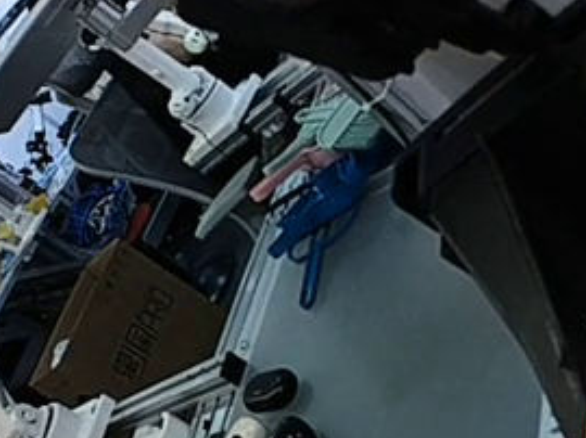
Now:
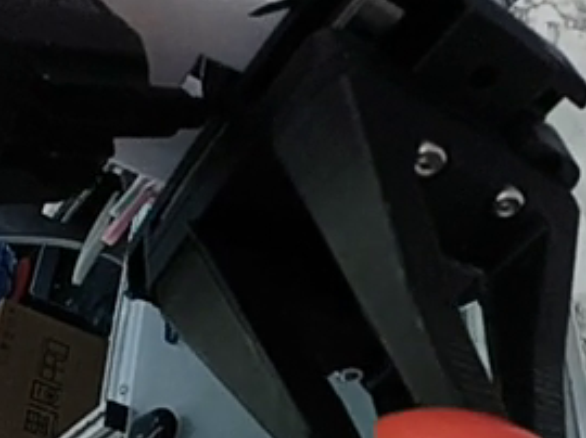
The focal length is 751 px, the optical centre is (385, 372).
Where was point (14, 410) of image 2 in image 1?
[106, 349]
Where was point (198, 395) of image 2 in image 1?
[323, 365]
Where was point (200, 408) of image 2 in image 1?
[323, 378]
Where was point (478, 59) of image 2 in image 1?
moved
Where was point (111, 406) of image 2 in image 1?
[230, 358]
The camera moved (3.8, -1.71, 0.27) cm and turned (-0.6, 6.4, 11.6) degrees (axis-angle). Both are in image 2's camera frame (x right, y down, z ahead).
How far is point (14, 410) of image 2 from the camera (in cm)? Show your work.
Same point in image 1: (106, 349)
Lens distortion: too large to triangulate
Depth ≈ 237.3 cm
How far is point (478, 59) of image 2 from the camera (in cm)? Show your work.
Same point in image 1: it moved, so can't triangulate
Depth ≈ 13.6 cm
